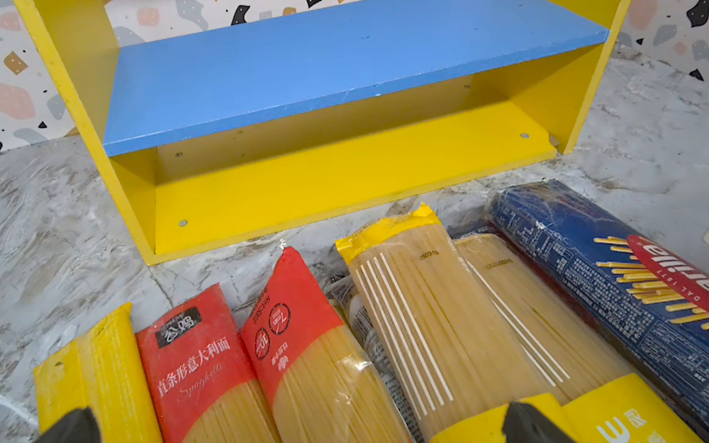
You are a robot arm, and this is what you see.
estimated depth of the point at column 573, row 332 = 311 millimeters.
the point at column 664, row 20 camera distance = 732 millimeters.
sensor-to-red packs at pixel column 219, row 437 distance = 286 millimeters.
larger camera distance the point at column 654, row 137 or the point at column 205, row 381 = The point at column 654, row 137.
